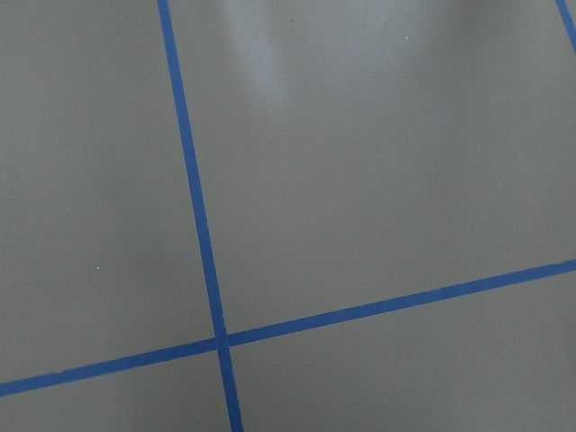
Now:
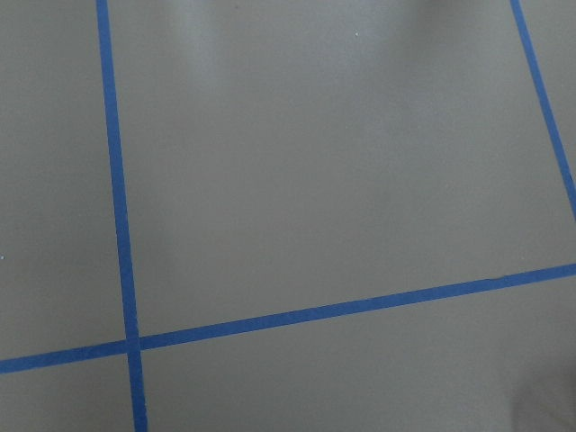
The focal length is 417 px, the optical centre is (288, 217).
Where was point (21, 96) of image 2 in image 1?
[102, 119]
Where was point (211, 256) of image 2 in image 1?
[287, 256]
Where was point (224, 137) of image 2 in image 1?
[290, 144]
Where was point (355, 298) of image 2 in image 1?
[425, 289]
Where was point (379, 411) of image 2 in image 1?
[456, 395]
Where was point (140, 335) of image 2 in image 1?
[228, 332]
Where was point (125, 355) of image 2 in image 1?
[215, 351]
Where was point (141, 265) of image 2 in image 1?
[224, 267]
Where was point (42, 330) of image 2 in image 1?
[139, 332]
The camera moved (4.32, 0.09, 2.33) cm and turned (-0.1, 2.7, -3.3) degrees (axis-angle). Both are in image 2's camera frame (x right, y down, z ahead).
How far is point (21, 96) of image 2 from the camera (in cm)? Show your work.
Match in image 1: (102, 119)
Lens distortion: small
With the camera's turn undone = (102, 119) rotated by (0.1, -2.7, 3.3) degrees = (84, 105)
Disparity in x = 84 − 21 = 63 px
Pixels from centre = 84 − 288 = -204 px
Depth = (focal length × move right − pixels from centre × move ahead) ÷ disparity = (417 × 4.32 − (-204) × 2.33) ÷ 63 = (1801.44 − (-475.32)) ÷ 63 = 2276.76 ÷ 63 = 36.1 cm
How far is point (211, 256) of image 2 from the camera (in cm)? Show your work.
Match in image 1: (287, 256)
Lens distortion: small
With the camera's turn undone = (287, 256) rotated by (0.1, -2.7, 3.3) degrees = (265, 255)
Disparity in x = 265 − 211 = 54 px
Pixels from centre = 265 − 288 = -23 px
Depth = (focal length × move right − pixels from centre × move ahead) ÷ disparity = (417 × 4.32 − (-23) × 2.33) ÷ 54 = (1801.44 − (-53.59)) ÷ 54 = 1855.03 ÷ 54 = 34.4 cm
